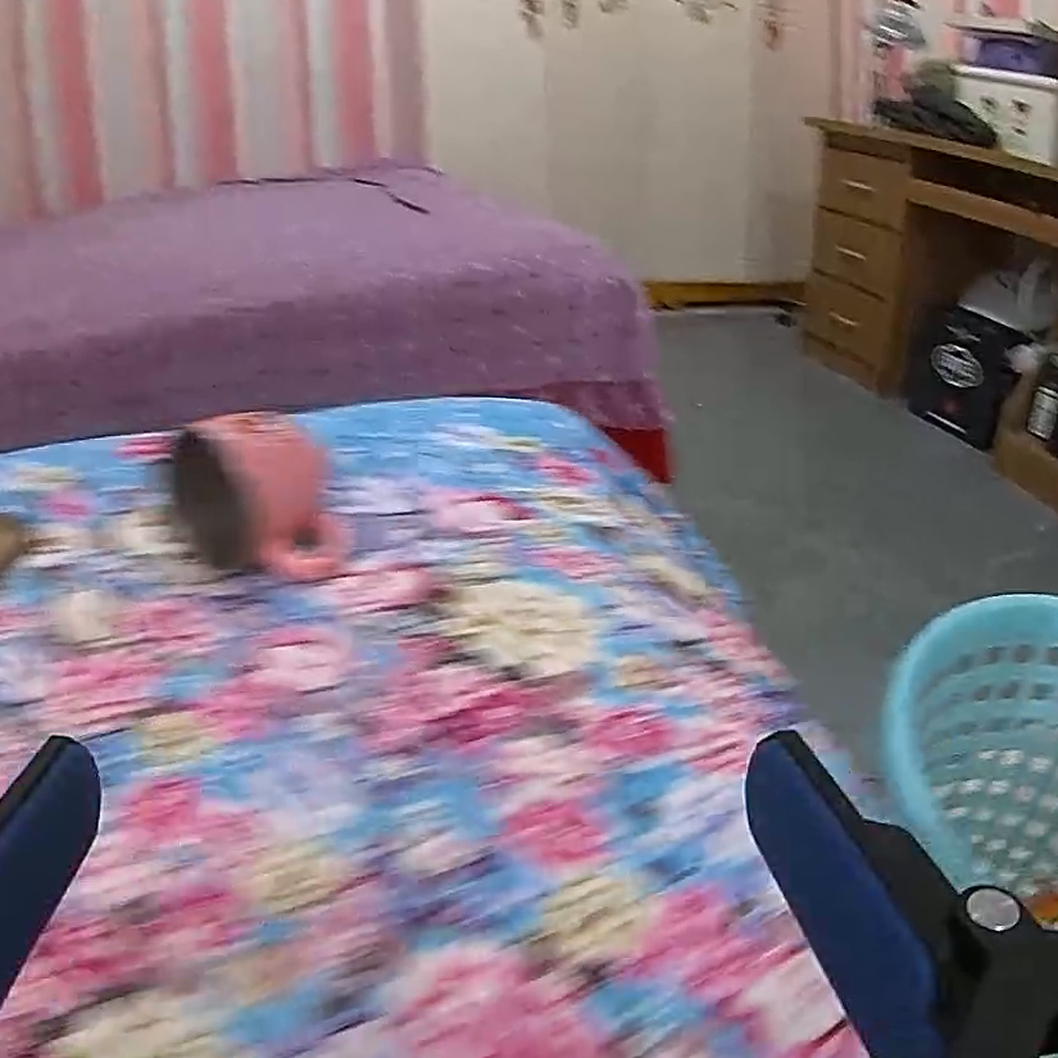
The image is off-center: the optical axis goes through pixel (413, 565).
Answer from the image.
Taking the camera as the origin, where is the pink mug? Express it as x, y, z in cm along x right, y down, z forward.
(-8.2, -2.3, 36.9)
